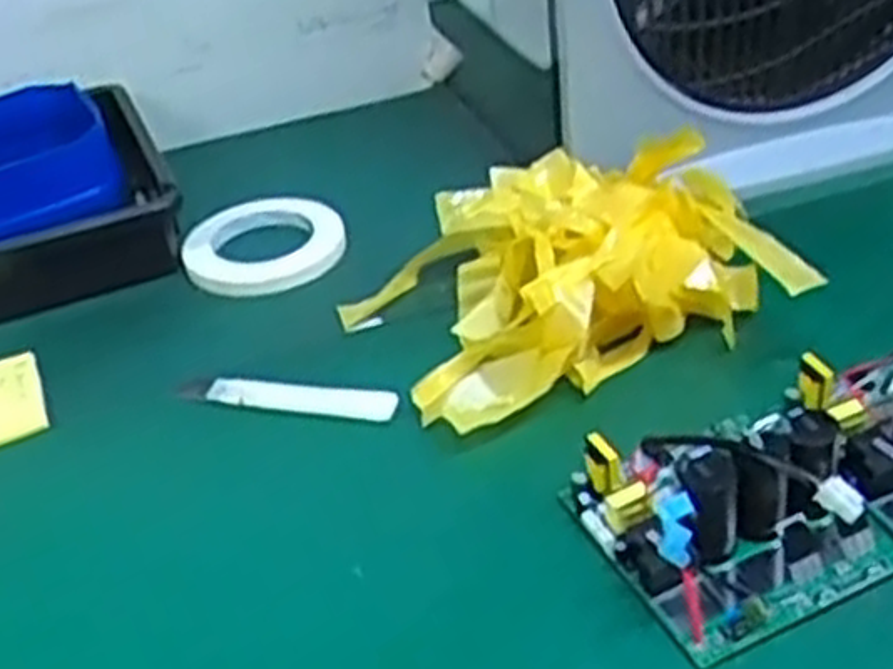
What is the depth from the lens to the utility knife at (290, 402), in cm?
72.8
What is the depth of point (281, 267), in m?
0.88
